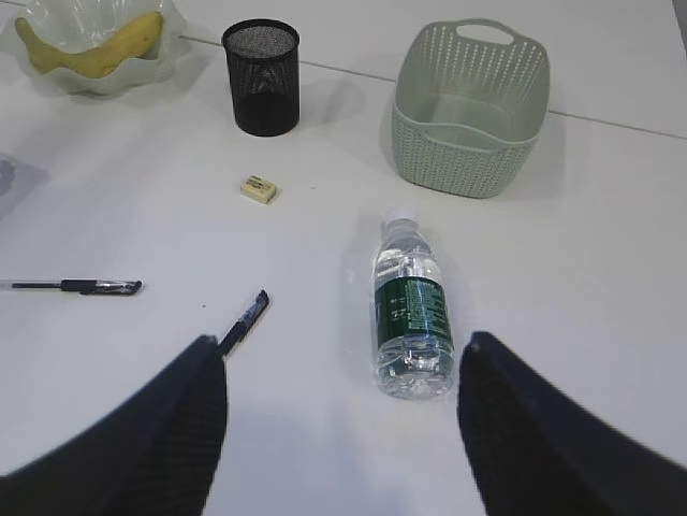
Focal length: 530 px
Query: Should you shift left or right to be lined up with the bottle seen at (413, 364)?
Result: Right.
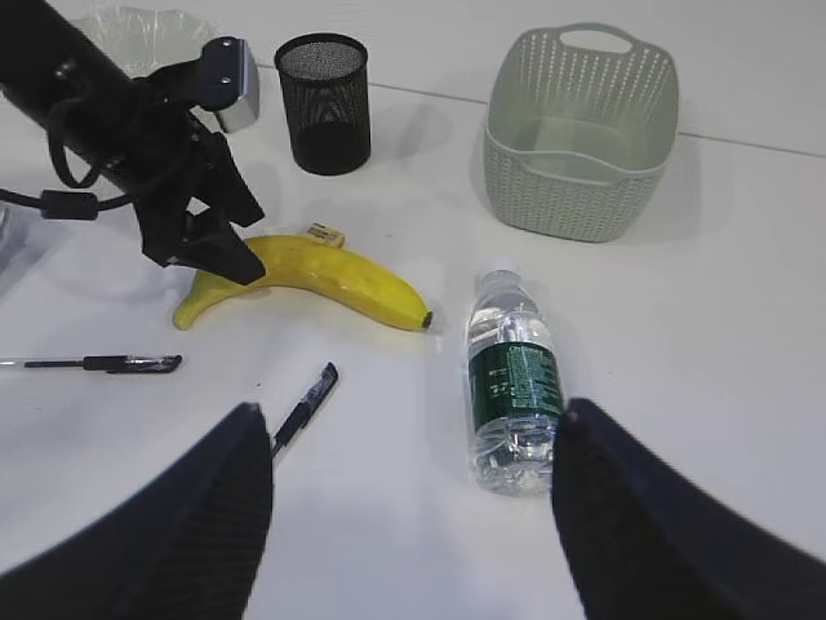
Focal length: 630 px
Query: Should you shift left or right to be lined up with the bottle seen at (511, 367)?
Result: Right.
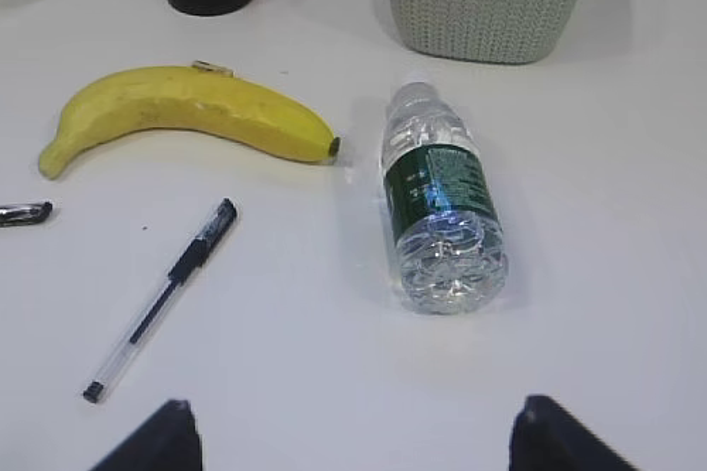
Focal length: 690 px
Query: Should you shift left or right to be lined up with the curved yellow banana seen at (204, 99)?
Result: Left.
